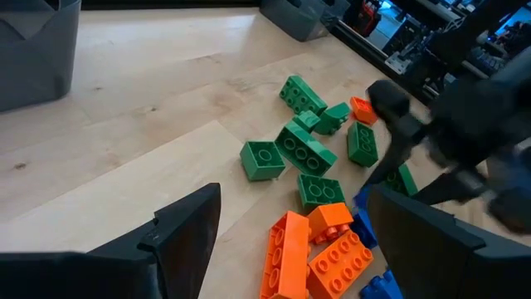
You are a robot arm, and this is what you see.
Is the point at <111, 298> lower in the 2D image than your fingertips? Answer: Yes.
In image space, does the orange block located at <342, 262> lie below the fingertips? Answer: Yes.
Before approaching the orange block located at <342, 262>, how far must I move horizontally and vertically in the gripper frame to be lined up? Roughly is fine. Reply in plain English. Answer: Go 2 inches right and 4 inches down.
